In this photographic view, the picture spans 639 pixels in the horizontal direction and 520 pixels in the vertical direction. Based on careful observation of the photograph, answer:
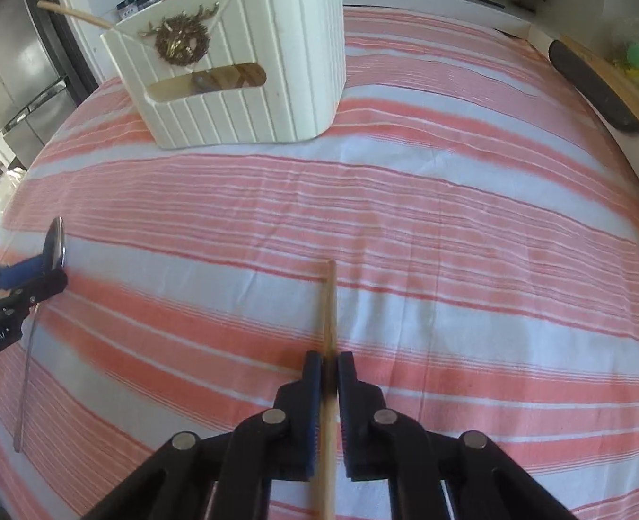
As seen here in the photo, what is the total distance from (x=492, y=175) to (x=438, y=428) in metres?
0.160

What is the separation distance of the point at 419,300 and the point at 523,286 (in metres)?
0.063

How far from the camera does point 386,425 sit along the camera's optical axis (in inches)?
2.77

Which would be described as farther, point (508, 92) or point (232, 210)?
point (508, 92)

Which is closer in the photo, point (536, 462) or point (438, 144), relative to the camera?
point (536, 462)

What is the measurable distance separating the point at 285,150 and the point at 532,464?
0.784 feet

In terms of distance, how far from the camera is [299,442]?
69mm

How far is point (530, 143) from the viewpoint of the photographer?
0.182m

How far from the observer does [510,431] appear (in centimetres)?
9.6

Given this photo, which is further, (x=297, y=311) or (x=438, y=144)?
(x=438, y=144)

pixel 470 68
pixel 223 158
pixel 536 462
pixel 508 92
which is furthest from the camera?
pixel 470 68

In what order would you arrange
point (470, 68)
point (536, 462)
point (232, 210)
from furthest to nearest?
1. point (470, 68)
2. point (232, 210)
3. point (536, 462)

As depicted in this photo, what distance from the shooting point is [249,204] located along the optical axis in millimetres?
170

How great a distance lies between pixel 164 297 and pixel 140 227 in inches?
2.51

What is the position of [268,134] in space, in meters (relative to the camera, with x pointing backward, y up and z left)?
(-0.187, 0.088, 0.036)

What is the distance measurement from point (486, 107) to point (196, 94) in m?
0.237

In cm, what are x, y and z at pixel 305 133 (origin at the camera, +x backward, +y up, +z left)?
(-18.7, 8.7, 1.0)

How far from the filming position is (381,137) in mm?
188

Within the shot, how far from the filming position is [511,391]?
105 millimetres

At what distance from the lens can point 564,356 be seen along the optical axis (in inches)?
4.22

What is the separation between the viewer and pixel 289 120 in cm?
17.5

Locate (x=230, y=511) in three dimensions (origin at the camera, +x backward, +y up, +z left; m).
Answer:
(-0.040, -0.050, 0.019)

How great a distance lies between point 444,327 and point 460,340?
10 mm
